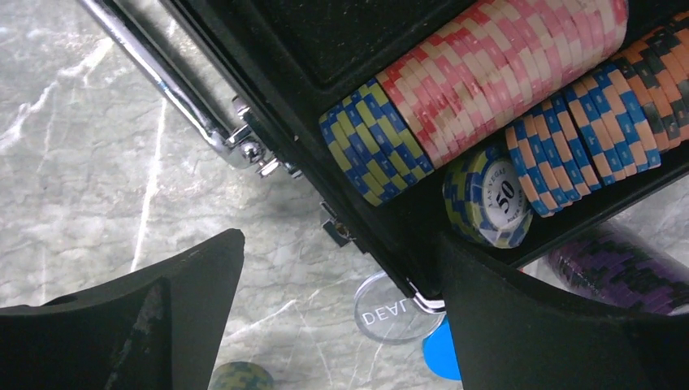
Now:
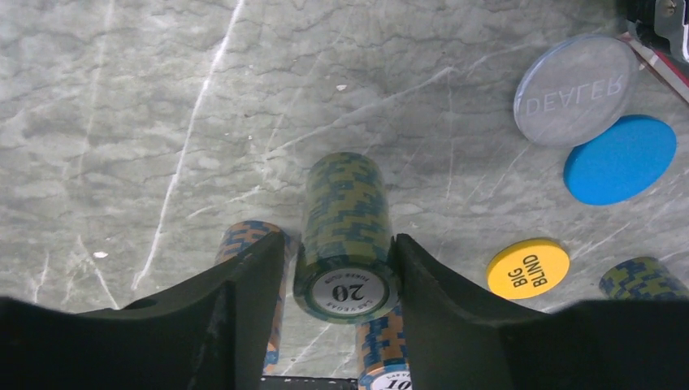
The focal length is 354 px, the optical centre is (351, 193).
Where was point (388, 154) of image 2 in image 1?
[269, 360]
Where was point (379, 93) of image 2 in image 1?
[247, 321]
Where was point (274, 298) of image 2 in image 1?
on the gripper
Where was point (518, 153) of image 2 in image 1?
[377, 347]
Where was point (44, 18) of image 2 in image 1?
out of view
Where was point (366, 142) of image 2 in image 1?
[248, 354]
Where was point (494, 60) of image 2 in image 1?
[326, 291]
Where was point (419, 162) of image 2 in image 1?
[297, 362]
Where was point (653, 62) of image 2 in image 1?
hidden
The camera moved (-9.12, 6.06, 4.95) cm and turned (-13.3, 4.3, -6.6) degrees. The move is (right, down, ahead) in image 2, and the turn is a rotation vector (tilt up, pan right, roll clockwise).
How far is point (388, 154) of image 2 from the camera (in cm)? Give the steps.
Match in image 1: (269, 360)
Lens distortion: small
Corrected for the turn = (269, 360) rotated by (13.3, -4.3, 6.6) degrees = (234, 259)
Disparity in x = 234 - 388 = -154 px
Pixels from centre = 234 - 351 = -117 px
Depth = (focal length * move right - pixels from centre * move ahead) / disparity = (354 * (-9.12) - (-117) * 4.95) / (-154) = (-3228.48 - (-579.15)) / (-154) = -2649.33 / (-154) = 17.2 cm
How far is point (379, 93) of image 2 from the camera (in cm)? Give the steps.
Match in image 1: (247, 321)
Lens distortion: small
Corrected for the turn = (247, 321) rotated by (13.3, -4.3, 6.6) degrees = (214, 222)
Disparity in x = 214 - 379 = -165 px
Pixels from centre = 214 - 351 = -137 px
Depth = (focal length * move right - pixels from centre * move ahead) / disparity = (354 * (-9.12) - (-137) * 4.95) / (-165) = (-3228.48 - (-678.15)) / (-165) = -2550.33 / (-165) = 15.5 cm
